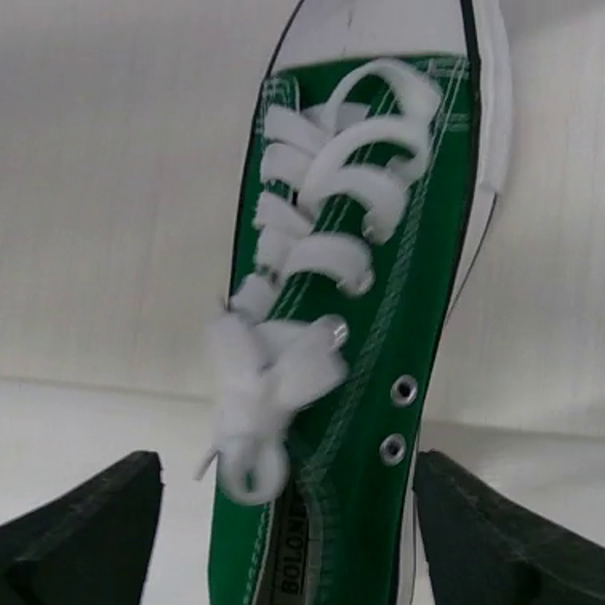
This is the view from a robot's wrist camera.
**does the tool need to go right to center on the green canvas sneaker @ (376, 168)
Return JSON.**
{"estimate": true}

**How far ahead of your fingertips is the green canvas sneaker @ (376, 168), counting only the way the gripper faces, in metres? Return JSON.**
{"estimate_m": 0.072}

